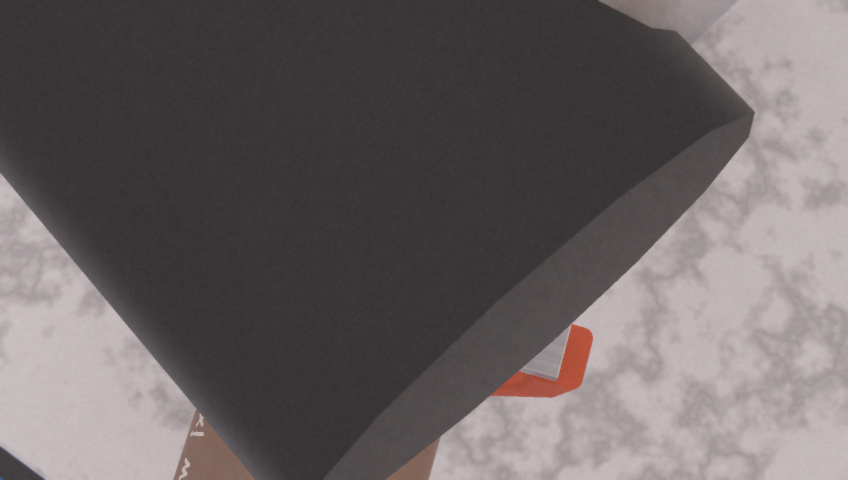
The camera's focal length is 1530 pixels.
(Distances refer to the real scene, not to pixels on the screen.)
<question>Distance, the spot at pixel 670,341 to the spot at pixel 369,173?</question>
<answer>0.471 m.</answer>
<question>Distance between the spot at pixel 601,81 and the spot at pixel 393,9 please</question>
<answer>0.030 m.</answer>
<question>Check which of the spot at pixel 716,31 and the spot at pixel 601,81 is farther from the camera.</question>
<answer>The spot at pixel 716,31.</answer>
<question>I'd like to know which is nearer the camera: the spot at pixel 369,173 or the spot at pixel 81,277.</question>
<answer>The spot at pixel 369,173.</answer>
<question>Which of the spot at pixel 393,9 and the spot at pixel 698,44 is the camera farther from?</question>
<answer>The spot at pixel 698,44.</answer>
